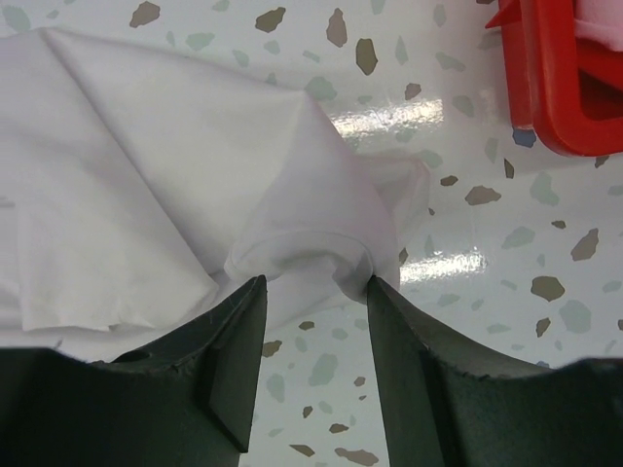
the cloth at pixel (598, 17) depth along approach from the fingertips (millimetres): 120
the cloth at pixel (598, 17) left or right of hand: right
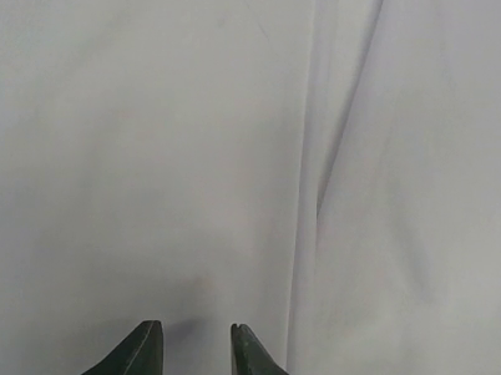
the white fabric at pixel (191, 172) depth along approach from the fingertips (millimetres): 45
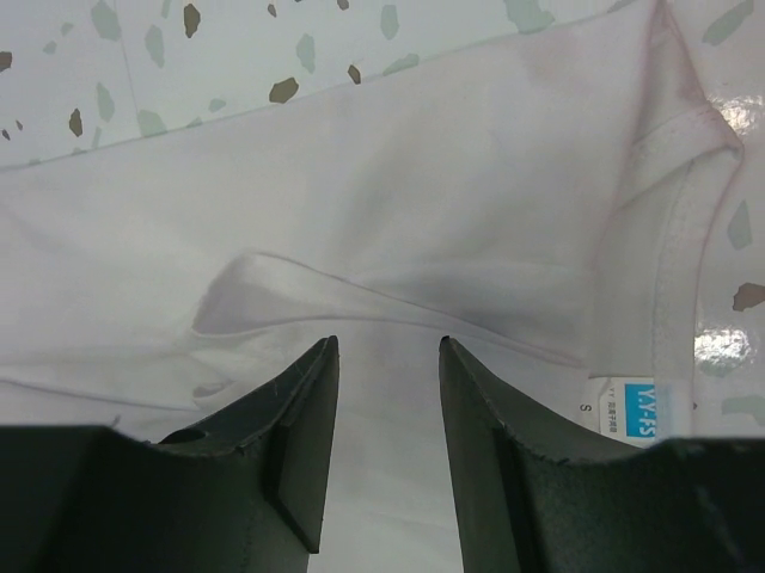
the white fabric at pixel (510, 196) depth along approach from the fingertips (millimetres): 52
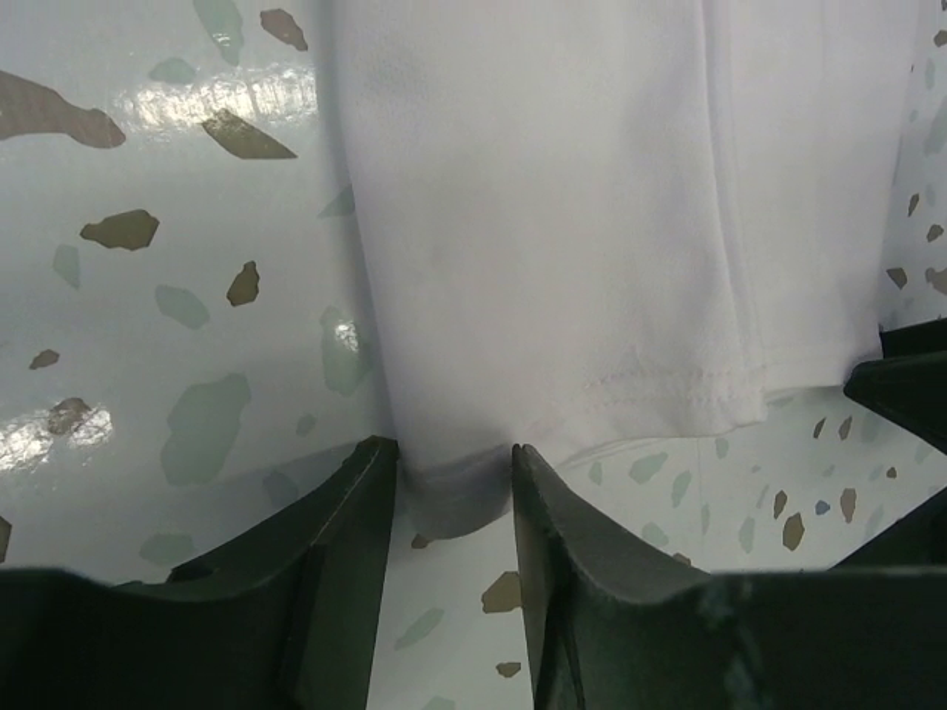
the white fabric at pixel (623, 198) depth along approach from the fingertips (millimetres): 60
